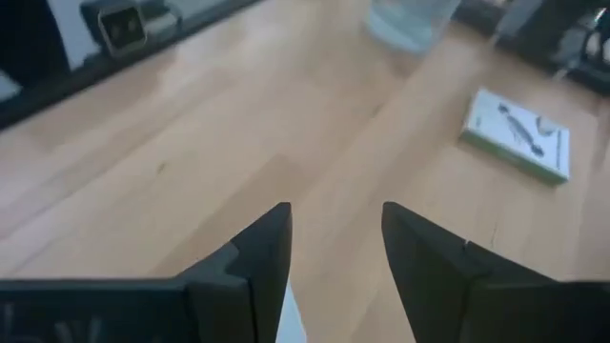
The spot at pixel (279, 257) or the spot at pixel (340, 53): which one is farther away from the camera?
the spot at pixel (340, 53)

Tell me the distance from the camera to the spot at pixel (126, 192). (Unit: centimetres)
24.1 cm

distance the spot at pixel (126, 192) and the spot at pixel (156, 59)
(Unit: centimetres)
16.7 cm

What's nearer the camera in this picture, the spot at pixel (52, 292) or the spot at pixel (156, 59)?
the spot at pixel (52, 292)

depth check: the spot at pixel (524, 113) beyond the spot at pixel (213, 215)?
yes

